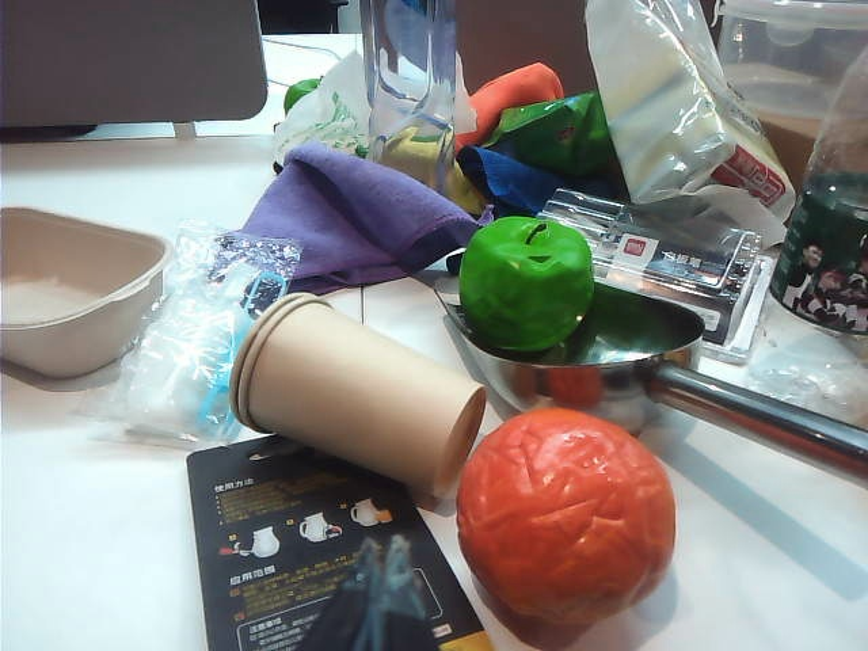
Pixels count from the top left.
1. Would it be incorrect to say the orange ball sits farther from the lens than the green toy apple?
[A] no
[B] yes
B
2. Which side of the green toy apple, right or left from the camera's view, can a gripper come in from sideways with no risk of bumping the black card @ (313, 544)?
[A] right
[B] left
A
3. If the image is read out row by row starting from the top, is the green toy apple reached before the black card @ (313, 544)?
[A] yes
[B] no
A
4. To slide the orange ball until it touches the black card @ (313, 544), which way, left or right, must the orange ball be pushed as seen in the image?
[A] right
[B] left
B
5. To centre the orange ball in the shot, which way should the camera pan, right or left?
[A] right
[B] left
A
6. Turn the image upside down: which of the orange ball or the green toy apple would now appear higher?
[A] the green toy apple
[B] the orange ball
B
